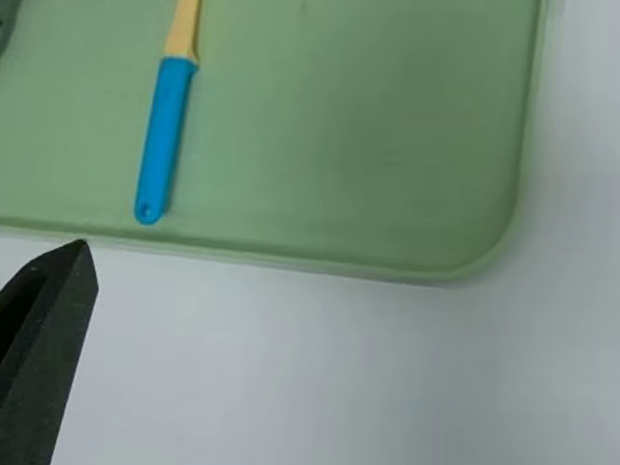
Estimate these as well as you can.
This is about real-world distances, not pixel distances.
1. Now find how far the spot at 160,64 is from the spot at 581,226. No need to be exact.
About 8 in.
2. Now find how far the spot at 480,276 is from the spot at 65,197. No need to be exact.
About 8 in.
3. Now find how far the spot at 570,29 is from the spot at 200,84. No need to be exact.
About 7 in.
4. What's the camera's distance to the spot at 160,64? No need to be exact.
About 15 in.
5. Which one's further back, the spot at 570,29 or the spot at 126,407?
The spot at 126,407.
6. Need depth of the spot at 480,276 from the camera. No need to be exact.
About 13 in.
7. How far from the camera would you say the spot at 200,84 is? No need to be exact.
About 15 in.
